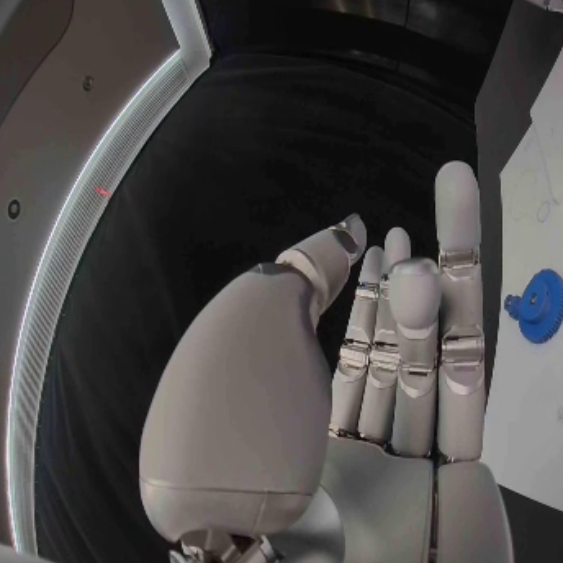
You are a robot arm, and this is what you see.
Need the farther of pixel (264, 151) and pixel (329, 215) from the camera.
pixel (264, 151)

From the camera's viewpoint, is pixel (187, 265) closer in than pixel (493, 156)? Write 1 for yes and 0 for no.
0

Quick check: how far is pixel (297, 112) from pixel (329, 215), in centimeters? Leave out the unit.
43.7

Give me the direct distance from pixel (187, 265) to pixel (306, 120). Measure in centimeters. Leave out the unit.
61.3

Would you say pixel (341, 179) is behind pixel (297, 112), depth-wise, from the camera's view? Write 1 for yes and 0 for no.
0

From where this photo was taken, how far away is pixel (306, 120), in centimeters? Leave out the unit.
78.5

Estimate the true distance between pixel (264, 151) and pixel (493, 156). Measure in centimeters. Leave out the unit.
71.5

